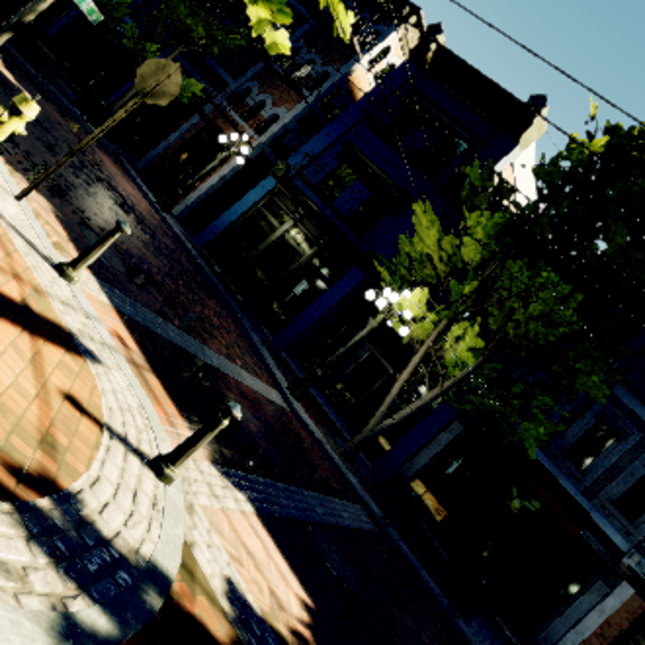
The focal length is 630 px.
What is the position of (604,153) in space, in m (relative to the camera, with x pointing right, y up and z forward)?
(7.01, 4.22, 15.03)

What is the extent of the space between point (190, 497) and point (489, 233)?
935 centimetres

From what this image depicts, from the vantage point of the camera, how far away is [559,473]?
16107mm

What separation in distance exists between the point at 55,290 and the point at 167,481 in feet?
7.60

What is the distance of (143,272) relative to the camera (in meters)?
11.3

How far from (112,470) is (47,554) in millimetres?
1325

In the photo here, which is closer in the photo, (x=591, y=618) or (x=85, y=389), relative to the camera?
(x=85, y=389)

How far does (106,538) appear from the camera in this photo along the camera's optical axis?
4135 mm

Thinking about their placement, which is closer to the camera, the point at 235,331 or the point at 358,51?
the point at 235,331

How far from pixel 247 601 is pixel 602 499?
43.2ft

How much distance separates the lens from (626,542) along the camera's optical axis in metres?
15.2

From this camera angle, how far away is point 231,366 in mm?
11930

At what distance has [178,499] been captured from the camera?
547 cm

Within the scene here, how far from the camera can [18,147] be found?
395 inches

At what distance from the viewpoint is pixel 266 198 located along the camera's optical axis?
21685mm

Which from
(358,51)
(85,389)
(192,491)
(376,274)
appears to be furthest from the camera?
(358,51)

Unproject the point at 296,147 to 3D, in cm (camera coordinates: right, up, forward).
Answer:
(-104, 705, 2453)

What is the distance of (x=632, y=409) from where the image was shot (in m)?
16.2

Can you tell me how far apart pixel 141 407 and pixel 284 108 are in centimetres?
1908

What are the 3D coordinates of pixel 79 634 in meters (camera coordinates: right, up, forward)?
(-1.21, -1.54, 3.29)

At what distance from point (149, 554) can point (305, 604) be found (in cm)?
251

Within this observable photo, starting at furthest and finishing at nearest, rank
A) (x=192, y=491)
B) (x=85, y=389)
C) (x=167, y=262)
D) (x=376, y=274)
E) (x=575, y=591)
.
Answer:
(x=376, y=274), (x=575, y=591), (x=167, y=262), (x=192, y=491), (x=85, y=389)

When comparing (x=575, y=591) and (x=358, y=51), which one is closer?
(x=575, y=591)
